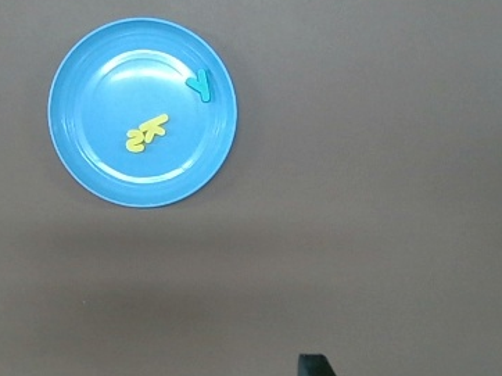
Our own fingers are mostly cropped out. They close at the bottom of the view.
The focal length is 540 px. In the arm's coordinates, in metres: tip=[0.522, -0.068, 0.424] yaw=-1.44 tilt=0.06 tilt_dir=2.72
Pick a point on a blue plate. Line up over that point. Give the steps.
Blue plate: pixel (140, 104)
Going straight down, the gripper lands at: (178, 164)
Offset right in the picture ≈ -0.040 m
Offset up in the picture ≈ 0.066 m
Picture right, in the arm's axes = (cos(yaw), sin(yaw)) = (cos(-1.44), sin(-1.44)) = (0.130, -0.991)
Picture up, in the arm's axes = (-sin(yaw), cos(yaw)) = (0.991, 0.130)
Move = offset right × picture right + offset up × picture up = -0.040 × (0.130, -0.991) + 0.066 × (0.991, 0.130) = (0.060, 0.048) m
Goal = tip + move = (0.522, -0.068) + (0.060, 0.048) = (0.582, -0.020) m
Distance to move = √(0.060² + 0.048²) = 0.077 m
Already lined up (within 0.02 m)? 0.077 ≥ 0.02, so no
